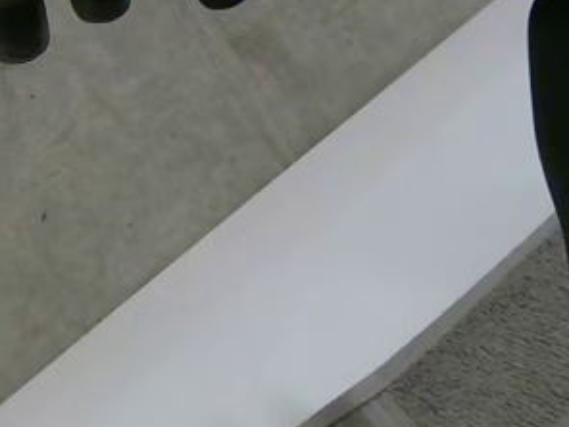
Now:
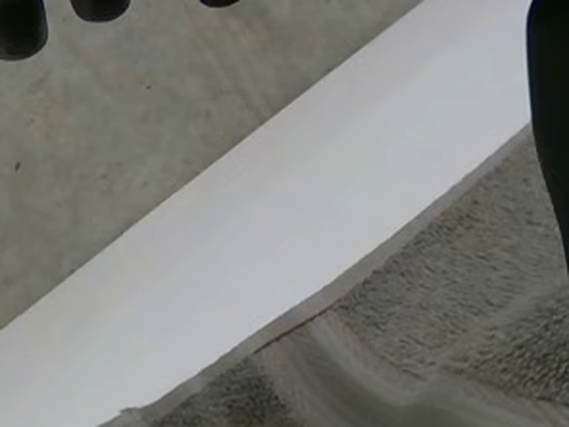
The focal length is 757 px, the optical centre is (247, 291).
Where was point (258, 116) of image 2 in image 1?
[282, 160]
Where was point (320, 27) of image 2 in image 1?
[342, 70]
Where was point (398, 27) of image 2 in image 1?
[421, 69]
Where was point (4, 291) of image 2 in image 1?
[32, 342]
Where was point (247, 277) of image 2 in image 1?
[287, 338]
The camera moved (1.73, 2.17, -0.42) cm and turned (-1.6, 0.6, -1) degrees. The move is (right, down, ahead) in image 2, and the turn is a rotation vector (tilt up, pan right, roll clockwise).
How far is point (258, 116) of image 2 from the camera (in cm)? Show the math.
In image 1: (282, 160)
Lens distortion: small
Without the rotation = (282, 160) rotated by (1.6, -0.6, 1) degrees = (277, 139)
Parallax in y = 139 - 116 = 23 px
Pixels from centre = 139 - 291 = -152 px
Depth = (focal length * move down - pixels from centre * move ahead) / parallax = (757 * 2.17 - (-152) * (-0.42)) / 23 = (1642.69 - 63.84) / 23 = 1578.85 / 23 = 68.6 cm
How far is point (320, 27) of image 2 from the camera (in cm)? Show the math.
In image 1: (342, 70)
Lens distortion: small
Without the rotation = (342, 70) rotated by (1.6, -0.6, 1) degrees = (339, 49)
Parallax in y = 49 - 27 = 22 px
Pixels from centre = 49 - 291 = -242 px
Depth = (focal length * move down - pixels from centre * move ahead) / parallax = (757 * 2.17 - (-242) * (-0.42)) / 22 = (1642.69 - 101.64) / 22 = 1541.05 / 22 = 70.0 cm
